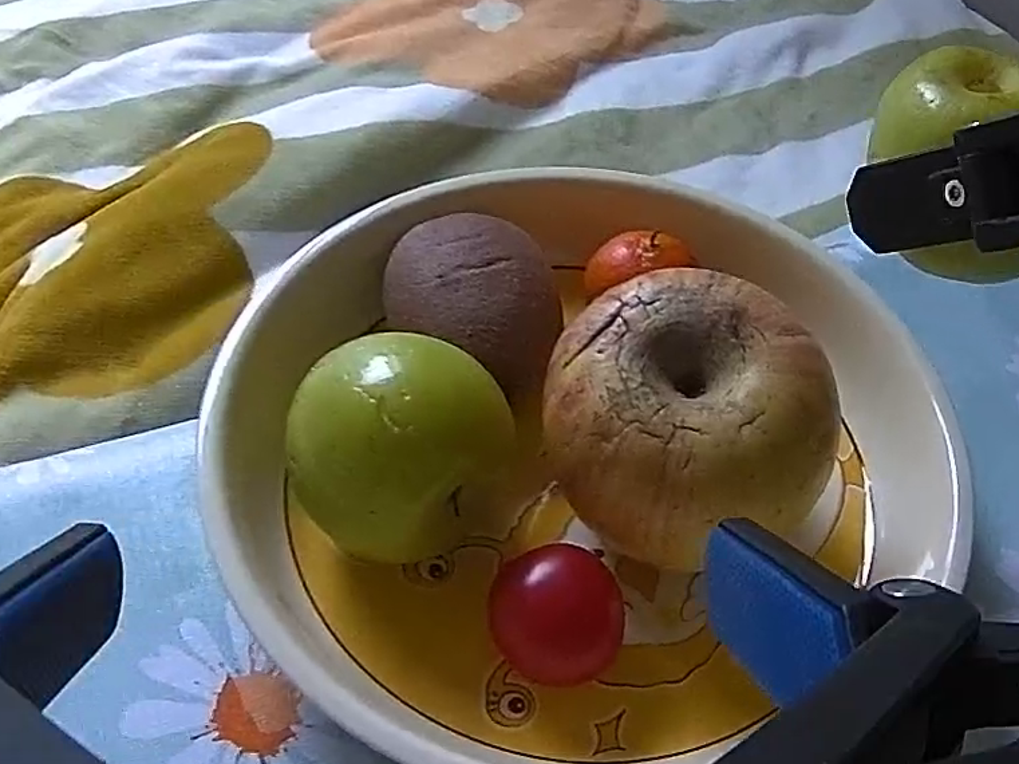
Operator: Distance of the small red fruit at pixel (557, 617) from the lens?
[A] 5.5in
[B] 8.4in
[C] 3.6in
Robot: B
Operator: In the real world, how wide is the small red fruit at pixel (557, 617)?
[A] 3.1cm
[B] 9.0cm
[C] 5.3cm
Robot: A
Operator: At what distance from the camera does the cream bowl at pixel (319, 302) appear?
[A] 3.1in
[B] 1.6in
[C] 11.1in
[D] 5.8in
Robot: C
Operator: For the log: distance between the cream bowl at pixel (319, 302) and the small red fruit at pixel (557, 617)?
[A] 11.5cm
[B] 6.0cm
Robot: A
